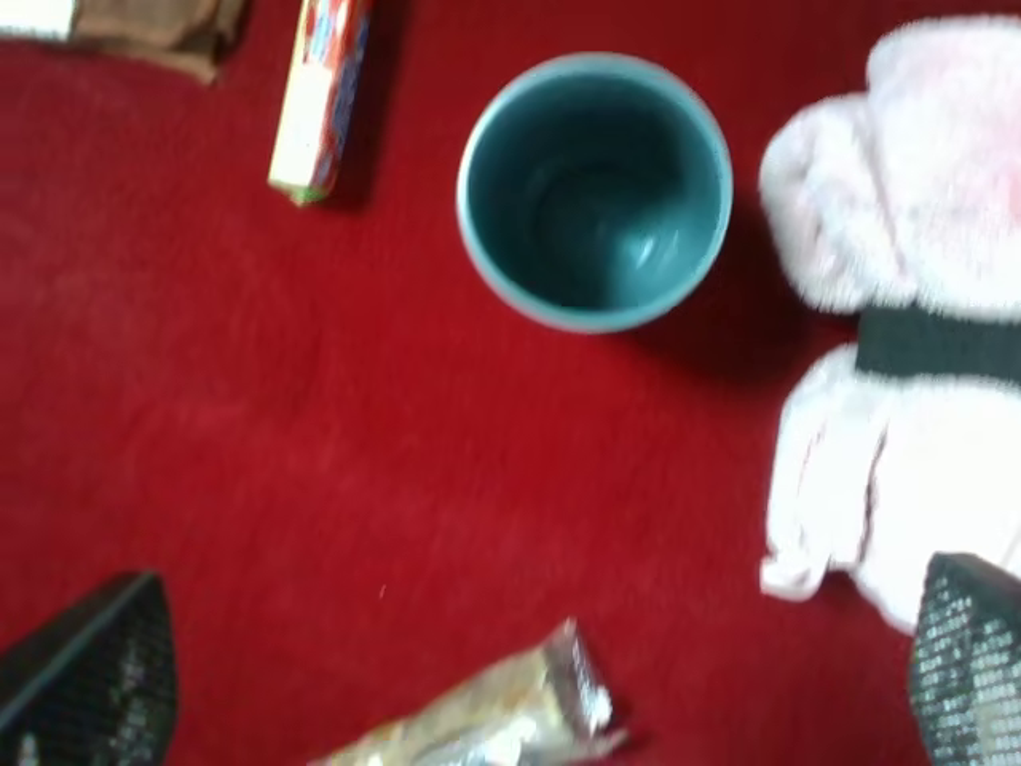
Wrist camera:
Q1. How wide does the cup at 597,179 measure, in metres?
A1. 0.072 m, roughly.

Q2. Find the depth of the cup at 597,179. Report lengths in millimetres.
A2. Roughly 362 mm.

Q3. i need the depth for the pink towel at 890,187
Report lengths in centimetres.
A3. I'd estimate 29.6 cm.

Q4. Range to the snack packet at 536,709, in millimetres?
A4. The depth is 352 mm.

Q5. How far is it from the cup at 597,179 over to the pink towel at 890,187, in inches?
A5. That's roughly 4.2 in.

